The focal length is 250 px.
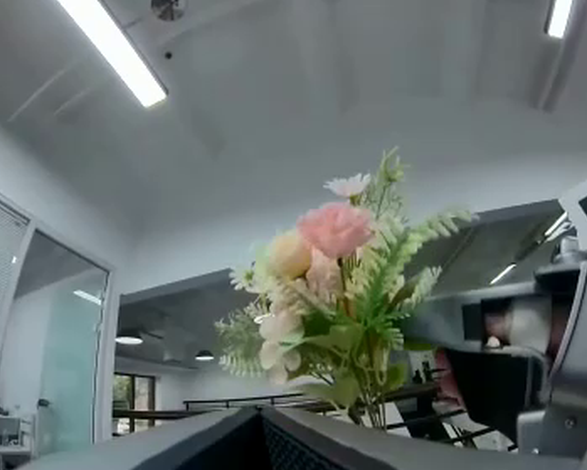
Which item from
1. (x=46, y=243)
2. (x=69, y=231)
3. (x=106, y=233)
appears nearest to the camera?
(x=46, y=243)

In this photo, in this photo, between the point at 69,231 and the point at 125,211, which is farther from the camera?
the point at 125,211

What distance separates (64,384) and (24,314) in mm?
700

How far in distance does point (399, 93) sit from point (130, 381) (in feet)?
26.768

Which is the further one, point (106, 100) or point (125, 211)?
point (125, 211)

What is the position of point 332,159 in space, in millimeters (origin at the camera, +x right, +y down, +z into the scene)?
(388, -755, 2561)

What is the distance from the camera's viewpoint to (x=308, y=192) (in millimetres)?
2399

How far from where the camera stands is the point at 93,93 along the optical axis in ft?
5.966

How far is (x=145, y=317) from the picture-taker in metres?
4.758

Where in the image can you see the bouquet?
[335,287]

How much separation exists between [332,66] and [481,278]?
6.348 metres

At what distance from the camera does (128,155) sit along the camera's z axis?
8.275ft

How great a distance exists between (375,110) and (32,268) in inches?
144.65

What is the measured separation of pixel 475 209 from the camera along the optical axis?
2013 millimetres

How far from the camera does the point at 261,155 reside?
9.133 feet

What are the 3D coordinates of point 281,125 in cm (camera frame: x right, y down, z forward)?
(-11.1, -123.3, 283.4)

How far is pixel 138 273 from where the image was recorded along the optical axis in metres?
2.323

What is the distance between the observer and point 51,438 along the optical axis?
1.021 m
